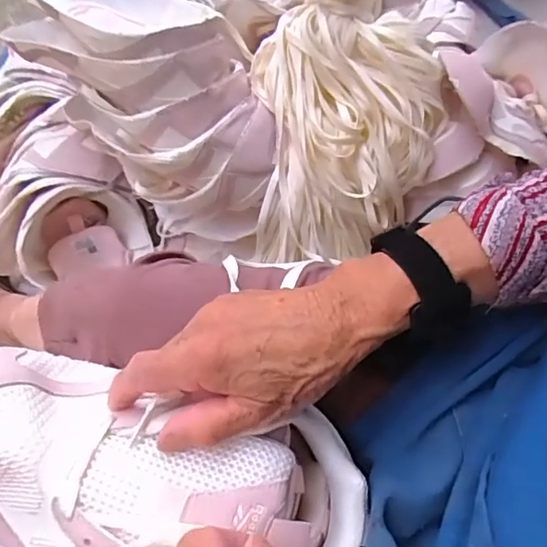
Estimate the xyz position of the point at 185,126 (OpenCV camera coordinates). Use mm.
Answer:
(-87, -153, 582)

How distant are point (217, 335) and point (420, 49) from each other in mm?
386

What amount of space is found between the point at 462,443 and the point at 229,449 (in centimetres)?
13.7

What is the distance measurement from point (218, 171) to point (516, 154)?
0.308 m

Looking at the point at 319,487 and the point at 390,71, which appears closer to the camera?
the point at 319,487

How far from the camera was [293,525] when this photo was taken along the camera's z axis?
0.294 meters

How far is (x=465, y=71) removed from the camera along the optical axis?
0.543 meters

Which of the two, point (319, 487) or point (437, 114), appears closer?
point (319, 487)

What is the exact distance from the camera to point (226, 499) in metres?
0.290

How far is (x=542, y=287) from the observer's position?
0.939 feet

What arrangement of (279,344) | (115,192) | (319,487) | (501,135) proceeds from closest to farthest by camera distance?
(279,344)
(319,487)
(501,135)
(115,192)

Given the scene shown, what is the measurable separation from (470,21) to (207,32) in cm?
46.9

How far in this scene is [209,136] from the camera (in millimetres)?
564

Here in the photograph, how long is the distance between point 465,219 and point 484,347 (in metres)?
0.095

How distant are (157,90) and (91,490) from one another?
42.1cm

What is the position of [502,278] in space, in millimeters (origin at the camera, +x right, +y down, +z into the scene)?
(121, 3, 276)

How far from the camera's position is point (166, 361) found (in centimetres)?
29.2

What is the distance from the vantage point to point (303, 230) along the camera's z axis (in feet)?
1.938

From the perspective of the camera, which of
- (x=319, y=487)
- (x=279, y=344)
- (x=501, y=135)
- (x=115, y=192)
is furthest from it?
(x=115, y=192)

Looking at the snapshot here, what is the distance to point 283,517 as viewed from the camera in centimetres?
29.2

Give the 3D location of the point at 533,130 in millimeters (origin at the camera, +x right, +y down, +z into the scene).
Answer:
(281, -154, 550)

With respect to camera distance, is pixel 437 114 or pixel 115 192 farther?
pixel 115 192

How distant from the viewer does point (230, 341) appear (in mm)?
282
